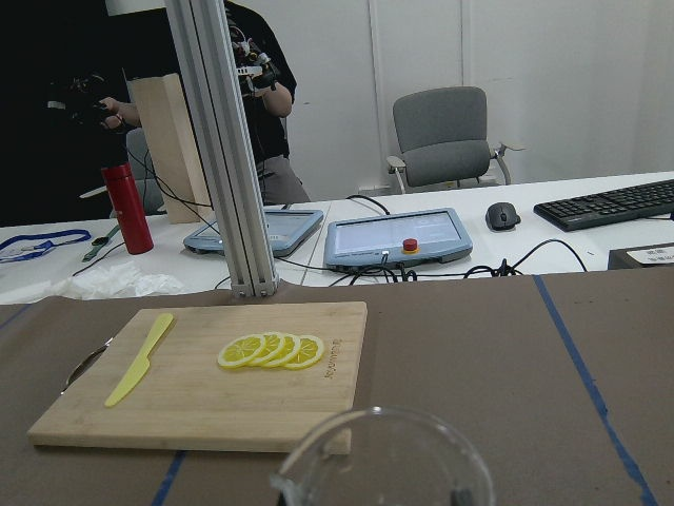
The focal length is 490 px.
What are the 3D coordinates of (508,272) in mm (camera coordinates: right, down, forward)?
(266, 33, 763)

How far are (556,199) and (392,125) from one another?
4.698 ft

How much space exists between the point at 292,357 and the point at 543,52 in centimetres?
229.5

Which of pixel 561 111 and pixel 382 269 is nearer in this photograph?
pixel 382 269

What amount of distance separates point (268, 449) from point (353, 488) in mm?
100

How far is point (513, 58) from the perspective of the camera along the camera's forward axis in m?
2.322

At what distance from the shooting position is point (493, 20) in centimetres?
225.6

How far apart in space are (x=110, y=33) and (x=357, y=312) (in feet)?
3.334

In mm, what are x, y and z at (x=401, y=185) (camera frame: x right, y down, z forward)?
(290, -303, 2226)

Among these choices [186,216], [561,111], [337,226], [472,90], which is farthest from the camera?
[561,111]

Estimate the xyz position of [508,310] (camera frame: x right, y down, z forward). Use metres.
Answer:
(0.215, 0.075, 0.616)

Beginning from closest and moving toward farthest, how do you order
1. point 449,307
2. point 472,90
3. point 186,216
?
point 449,307, point 186,216, point 472,90

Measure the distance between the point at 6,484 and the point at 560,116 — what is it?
2585 mm

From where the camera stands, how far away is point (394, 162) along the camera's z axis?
215.9cm

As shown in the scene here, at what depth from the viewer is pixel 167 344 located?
1.999ft

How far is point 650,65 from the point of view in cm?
228.4

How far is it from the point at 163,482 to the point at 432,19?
2.319m

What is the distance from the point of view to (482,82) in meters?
2.378

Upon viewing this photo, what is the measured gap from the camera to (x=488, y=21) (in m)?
2.260

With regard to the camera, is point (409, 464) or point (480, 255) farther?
point (480, 255)

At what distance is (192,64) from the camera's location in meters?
0.582

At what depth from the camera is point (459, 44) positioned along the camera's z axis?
2311 mm

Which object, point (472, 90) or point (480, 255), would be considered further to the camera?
point (472, 90)
